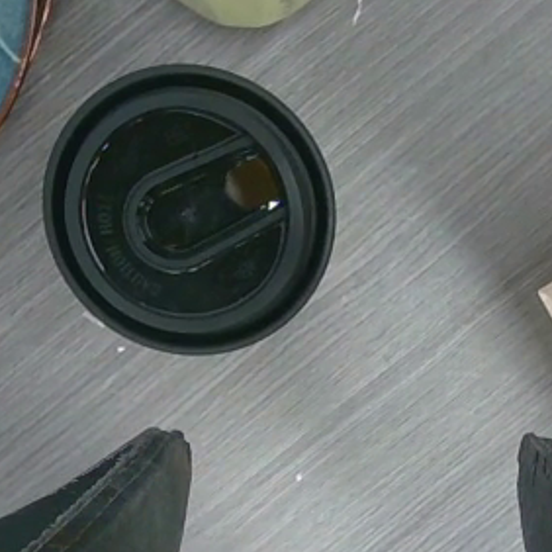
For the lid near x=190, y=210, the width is 9cm.
